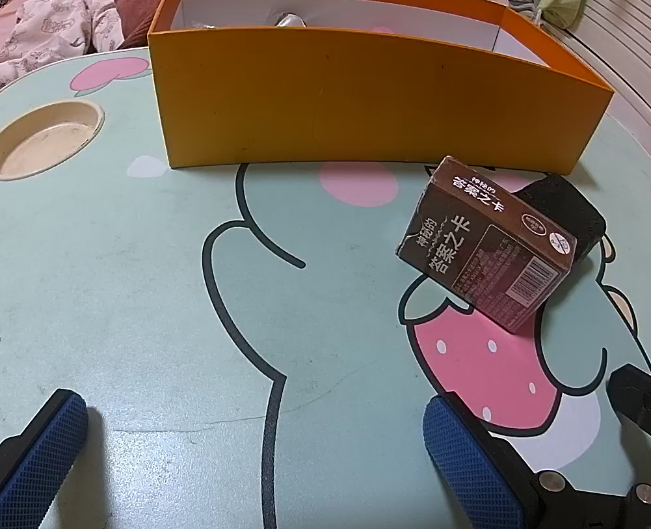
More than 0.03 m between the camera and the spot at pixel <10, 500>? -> Yes.
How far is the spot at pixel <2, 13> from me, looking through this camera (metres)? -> 0.697
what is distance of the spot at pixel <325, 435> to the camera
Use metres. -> 0.109
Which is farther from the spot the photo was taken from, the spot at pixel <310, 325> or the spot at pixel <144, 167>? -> spot at pixel <144, 167>
